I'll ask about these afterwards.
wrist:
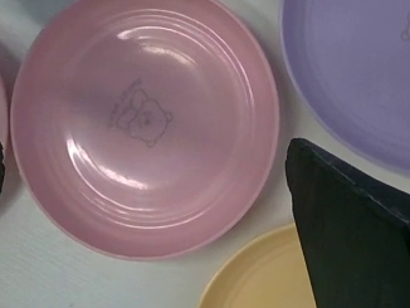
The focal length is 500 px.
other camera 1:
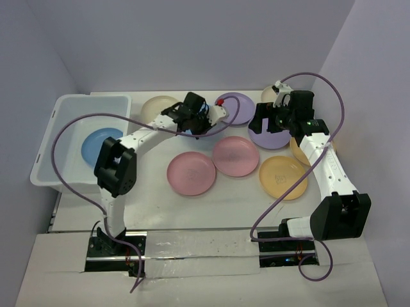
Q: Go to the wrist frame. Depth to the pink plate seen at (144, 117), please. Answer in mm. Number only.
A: 371
